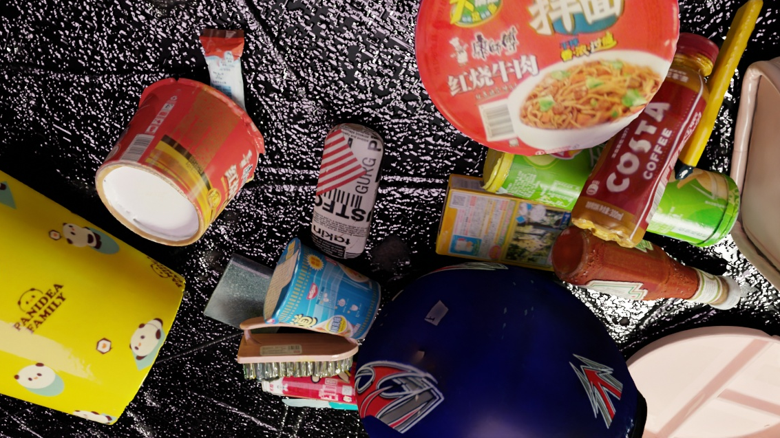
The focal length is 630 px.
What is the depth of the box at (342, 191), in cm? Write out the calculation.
Edge pixels: (359, 124), (335, 257)
Actual size ≈ 13.9 cm
Apparent size = sqrt((359 - 335)^2 + (257 - 124)^2) = 135 px
Distance = focal length * actual size / apparent size = 630 * 13.9 / 135 = 64.9 cm
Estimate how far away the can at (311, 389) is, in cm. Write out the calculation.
Edge pixels: (262, 387), (355, 369)
Actual size ≈ 12.4 cm
Apparent size = sqrt((355 - 262)^2 + (387 - 369)^2) = 95 px
Distance = focal length * actual size / apparent size = 630 * 12.4 / 95 = 82.2 cm
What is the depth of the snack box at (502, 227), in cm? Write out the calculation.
Edge pixels: (445, 201), (567, 225)
Actual size ≈ 12.8 cm
Apparent size = sqrt((567 - 445)^2 + (225 - 201)^2) = 124 px
Distance = focal length * actual size / apparent size = 630 * 12.8 / 124 = 65.0 cm
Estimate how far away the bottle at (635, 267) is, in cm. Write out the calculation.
Edge pixels: (551, 251), (741, 292)
Actual size ≈ 19.2 cm
Apparent size = sqrt((741 - 551)^2 + (292 - 251)^2) = 194 px
Distance = focal length * actual size / apparent size = 630 * 19.2 / 194 = 62.4 cm
